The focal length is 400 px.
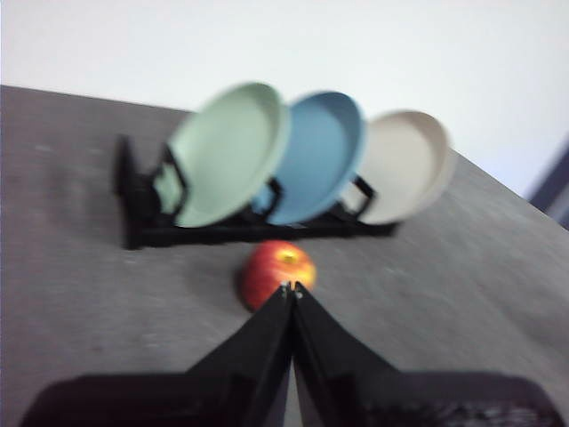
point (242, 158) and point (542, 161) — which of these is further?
point (542, 161)

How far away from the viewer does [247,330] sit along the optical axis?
97mm

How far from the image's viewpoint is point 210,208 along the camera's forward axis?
1.515 ft

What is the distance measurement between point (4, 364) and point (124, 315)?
0.094 m

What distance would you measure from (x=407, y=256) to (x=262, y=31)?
0.506 metres

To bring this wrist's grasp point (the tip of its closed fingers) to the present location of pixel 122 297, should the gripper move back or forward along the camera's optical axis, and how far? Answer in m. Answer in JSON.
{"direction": "forward", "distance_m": 0.251}

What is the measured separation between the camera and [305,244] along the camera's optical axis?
55.3 cm

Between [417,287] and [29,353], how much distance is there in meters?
0.445

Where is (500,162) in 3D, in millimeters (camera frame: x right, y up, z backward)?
(715, 178, -1389)

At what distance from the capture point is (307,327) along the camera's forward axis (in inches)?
3.85

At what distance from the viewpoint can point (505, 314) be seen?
1.864ft

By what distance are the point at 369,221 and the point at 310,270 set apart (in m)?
0.207

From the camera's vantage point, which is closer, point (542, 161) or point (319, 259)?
point (319, 259)

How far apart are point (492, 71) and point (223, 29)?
74.8cm

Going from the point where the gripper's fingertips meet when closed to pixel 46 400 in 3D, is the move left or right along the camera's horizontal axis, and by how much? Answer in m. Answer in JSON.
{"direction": "left", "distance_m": 0.032}

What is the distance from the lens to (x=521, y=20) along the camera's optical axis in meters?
1.015

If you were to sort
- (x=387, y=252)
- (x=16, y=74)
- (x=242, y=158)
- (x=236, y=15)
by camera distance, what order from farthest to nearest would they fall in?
(x=236, y=15)
(x=16, y=74)
(x=387, y=252)
(x=242, y=158)

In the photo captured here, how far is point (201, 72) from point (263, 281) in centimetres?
53.6

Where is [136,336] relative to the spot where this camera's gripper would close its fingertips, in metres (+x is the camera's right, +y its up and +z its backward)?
(-0.135, -0.081, -0.223)

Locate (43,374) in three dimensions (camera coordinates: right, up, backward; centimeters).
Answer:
(-18.6, -12.0, -30.4)

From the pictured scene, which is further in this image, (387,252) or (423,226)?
(423,226)

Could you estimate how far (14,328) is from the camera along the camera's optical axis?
32.5 centimetres

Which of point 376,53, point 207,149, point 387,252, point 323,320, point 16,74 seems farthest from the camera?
point 376,53

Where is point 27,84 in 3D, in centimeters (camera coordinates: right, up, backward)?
(-43.4, 21.5, -66.6)

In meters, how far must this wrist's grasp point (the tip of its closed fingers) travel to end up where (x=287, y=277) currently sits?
0.266

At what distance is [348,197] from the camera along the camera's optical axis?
0.635 metres

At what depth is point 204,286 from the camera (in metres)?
0.431
